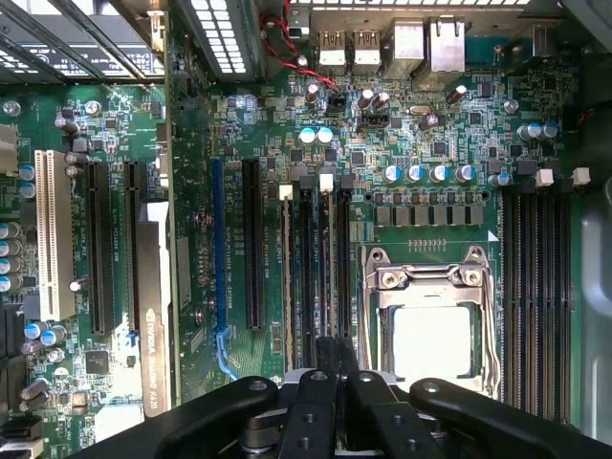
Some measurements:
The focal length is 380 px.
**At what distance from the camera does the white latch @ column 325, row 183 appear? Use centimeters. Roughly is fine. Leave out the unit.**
19

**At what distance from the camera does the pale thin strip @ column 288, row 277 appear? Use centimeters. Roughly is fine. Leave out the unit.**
20

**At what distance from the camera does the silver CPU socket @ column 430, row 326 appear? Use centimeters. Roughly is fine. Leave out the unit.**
20

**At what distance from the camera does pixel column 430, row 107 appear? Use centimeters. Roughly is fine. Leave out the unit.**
21

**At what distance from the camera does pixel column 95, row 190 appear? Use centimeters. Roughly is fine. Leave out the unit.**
19

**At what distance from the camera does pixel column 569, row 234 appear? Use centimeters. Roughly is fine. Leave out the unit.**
21

